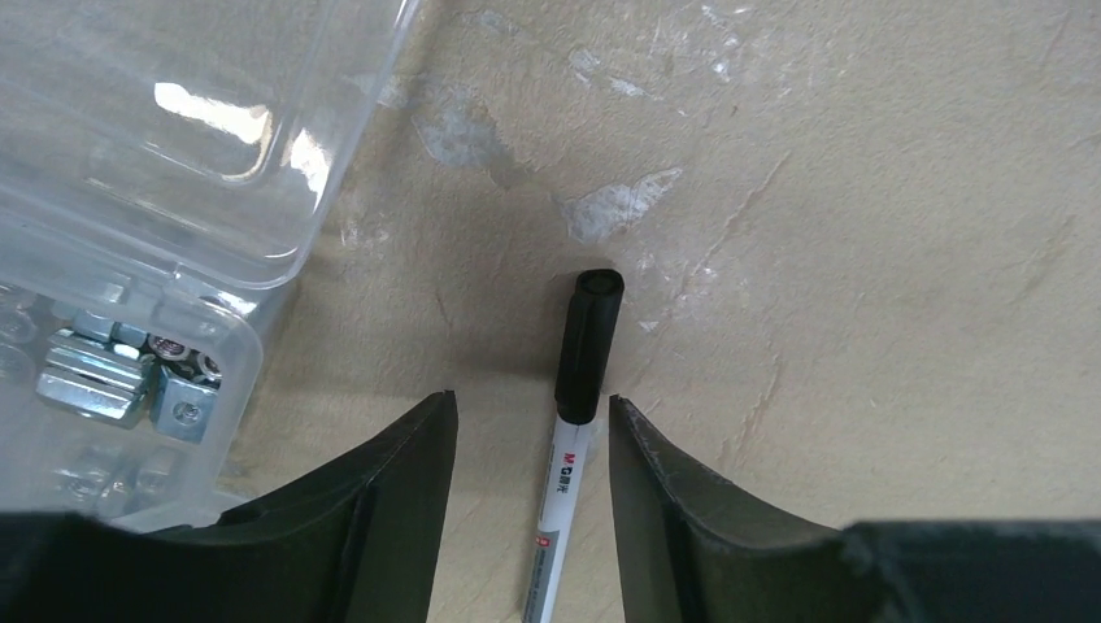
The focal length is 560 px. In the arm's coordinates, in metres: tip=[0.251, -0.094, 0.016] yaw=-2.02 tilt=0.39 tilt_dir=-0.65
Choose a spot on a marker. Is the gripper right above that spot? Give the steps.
Marker: pixel (597, 292)
Spot straight below the gripper: (527, 388)
Error right in the image ≈ 0.017 m
Error up in the image ≈ 0.033 m
Image right, in the arm's axes = (cos(yaw), sin(yaw)) = (cos(-2.02), sin(-2.02)) = (-0.434, -0.901)
Image up, in the arm's axes = (-sin(yaw), cos(yaw)) = (0.901, -0.434)
Move = error right × image right + error up × image up = 0.017 × (-0.434, -0.901) + 0.033 × (0.901, -0.434) = (0.022, -0.030) m
New position = tip + move = (0.251, -0.094) + (0.022, -0.030) = (0.273, -0.124) m
Distance to move = √(0.022² + (-0.030)²) = 0.037 m
Lined up (within 0.02 m)? 0.037 ≥ 0.02, so no
